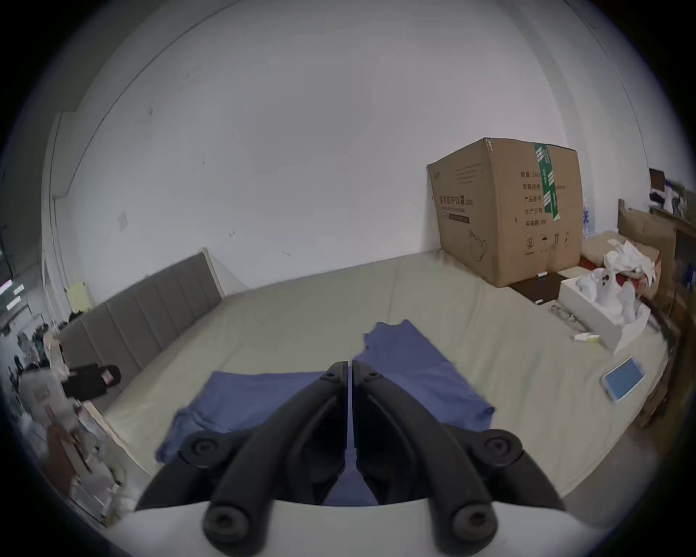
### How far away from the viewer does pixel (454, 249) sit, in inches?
37.2 in.

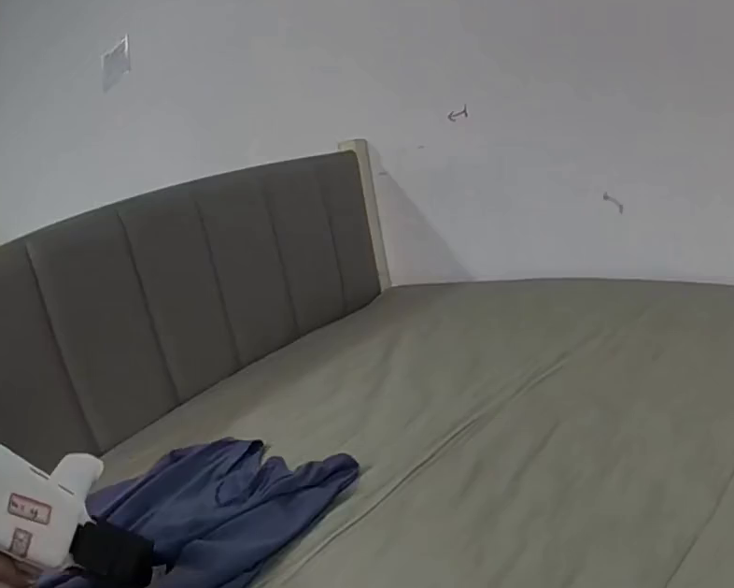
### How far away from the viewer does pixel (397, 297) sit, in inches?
49.2 in.

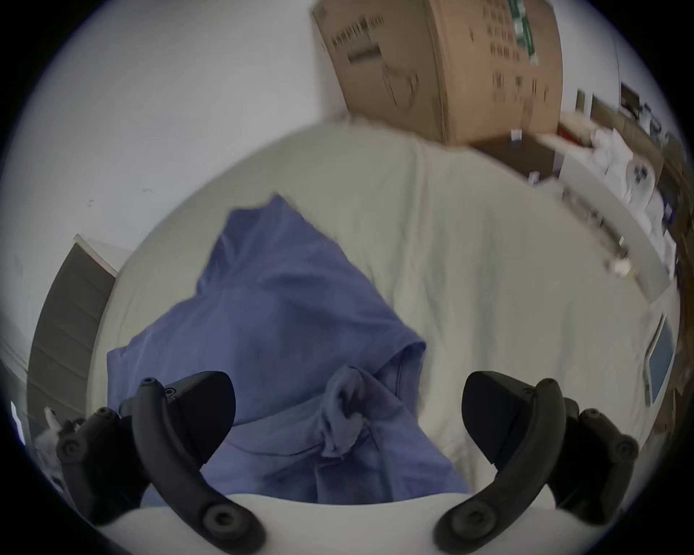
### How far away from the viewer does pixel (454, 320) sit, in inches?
6.3 in.

